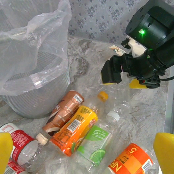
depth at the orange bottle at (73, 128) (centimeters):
34
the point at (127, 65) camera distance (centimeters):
33
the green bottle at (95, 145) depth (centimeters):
32
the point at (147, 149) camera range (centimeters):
36
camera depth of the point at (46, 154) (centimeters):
36
